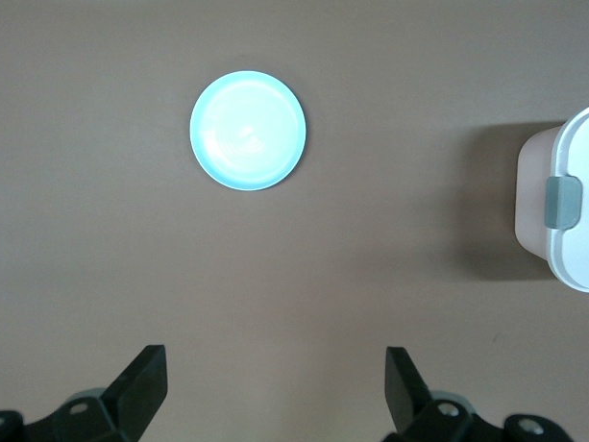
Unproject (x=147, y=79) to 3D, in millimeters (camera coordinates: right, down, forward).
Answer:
(-239, -230, 608)

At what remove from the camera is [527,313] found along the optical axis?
62.7 cm

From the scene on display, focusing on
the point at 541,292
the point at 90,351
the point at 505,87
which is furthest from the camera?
the point at 90,351

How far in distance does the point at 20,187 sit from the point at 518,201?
0.83 m

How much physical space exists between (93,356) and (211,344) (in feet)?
0.74

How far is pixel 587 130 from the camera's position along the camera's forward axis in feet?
1.43

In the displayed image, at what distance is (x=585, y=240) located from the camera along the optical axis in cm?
45.5

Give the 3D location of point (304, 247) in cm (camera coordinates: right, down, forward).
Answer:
(1.6, 4.5, 63.3)

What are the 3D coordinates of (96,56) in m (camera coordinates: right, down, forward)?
(-0.321, -0.267, 0.607)

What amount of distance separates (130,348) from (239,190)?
35.5cm

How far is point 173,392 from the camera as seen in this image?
68.4cm

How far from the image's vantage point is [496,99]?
58.2cm

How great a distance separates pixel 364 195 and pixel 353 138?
0.09 m

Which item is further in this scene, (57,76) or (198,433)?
(198,433)

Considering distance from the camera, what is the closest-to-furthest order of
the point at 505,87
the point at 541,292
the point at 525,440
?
the point at 525,440
the point at 505,87
the point at 541,292

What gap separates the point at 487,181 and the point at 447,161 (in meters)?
0.07

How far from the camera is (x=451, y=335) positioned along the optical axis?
2.099 feet

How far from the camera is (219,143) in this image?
2.002ft

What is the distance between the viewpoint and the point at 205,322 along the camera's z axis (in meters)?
0.66

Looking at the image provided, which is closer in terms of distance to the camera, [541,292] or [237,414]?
[541,292]

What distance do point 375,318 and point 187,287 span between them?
1.089 ft

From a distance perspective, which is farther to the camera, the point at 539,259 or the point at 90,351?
the point at 90,351

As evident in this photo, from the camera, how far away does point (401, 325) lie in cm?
64.2
